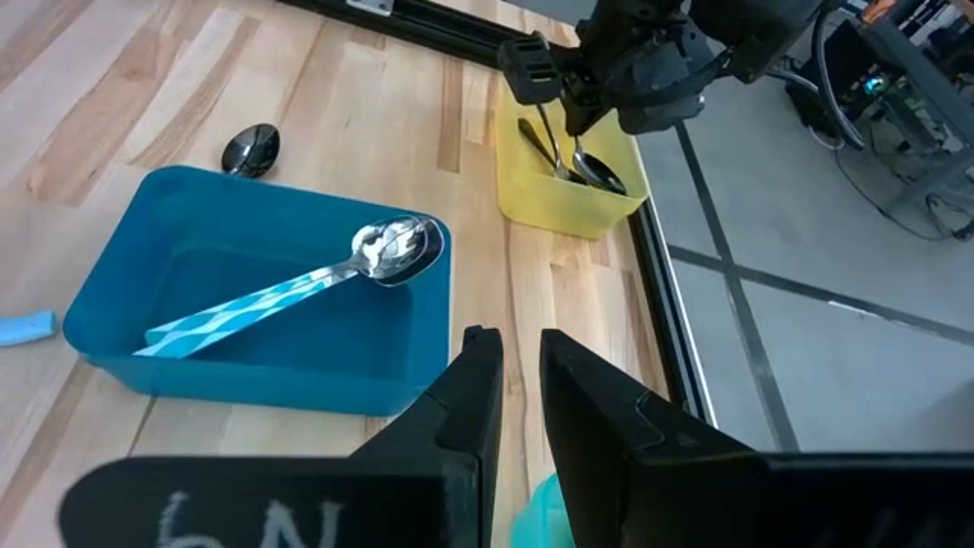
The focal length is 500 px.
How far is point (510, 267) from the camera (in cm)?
42.6
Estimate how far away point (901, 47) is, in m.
2.813
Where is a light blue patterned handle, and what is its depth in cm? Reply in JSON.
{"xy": [180, 337], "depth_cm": 27.9}
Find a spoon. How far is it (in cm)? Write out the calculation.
Location: (397, 244)
Endpoints: (145, 335), (441, 235)
Size in the image = √((441 − 145)² + (335 − 235)²) = 312 px
Real size ≈ 18.3 cm
Distance = focal length × real size / size in the image = 500 × 18.3 / 312 = 29.3 cm
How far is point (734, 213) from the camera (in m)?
2.196
